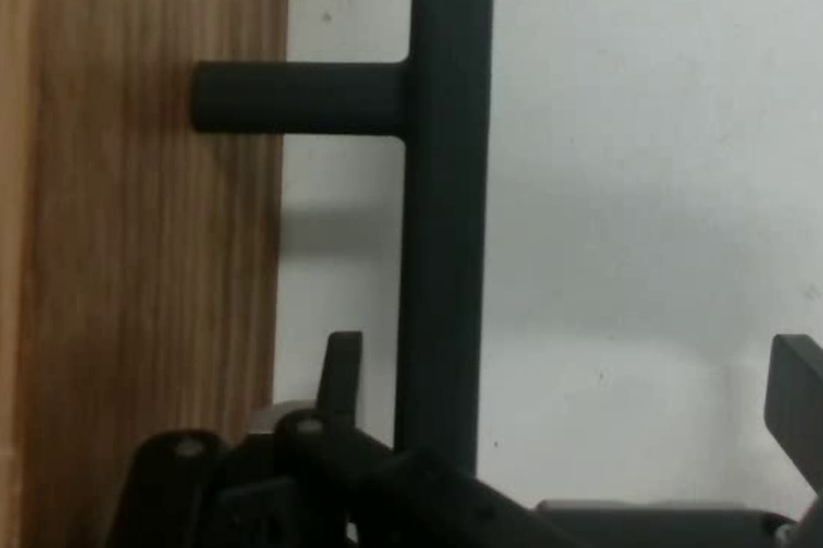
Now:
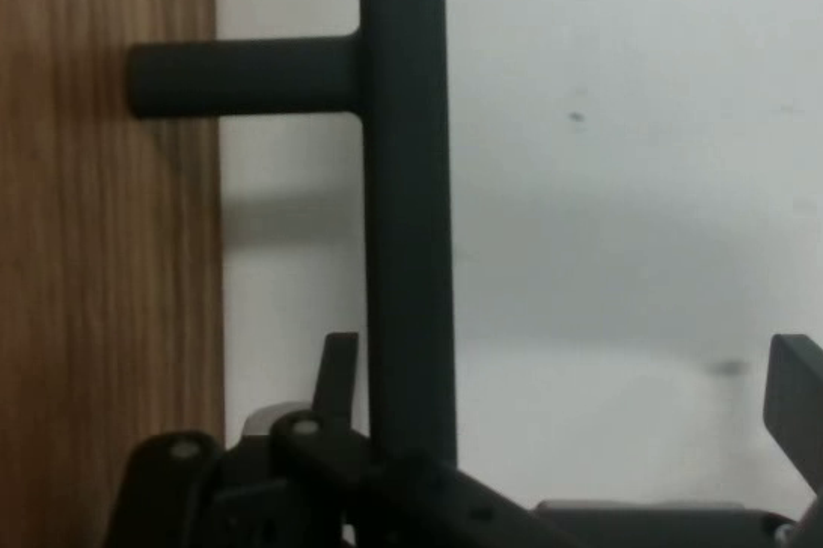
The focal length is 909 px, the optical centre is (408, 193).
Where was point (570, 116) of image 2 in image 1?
out of view
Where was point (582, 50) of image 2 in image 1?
out of view
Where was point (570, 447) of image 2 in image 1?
out of view
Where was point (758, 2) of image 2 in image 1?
out of view
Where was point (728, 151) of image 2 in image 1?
out of view
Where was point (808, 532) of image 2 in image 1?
on the gripper
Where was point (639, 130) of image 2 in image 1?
out of view
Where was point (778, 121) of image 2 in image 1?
out of view
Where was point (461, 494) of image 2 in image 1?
on the gripper
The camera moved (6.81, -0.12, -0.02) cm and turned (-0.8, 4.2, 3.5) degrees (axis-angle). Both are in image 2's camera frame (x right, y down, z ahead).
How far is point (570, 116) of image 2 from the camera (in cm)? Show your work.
Match in image 1: out of view, so can't triangulate
Depth ≈ 22.4 cm
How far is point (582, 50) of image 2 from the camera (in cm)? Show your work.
Match in image 1: out of view, so can't triangulate
Depth ≈ 22.4 cm
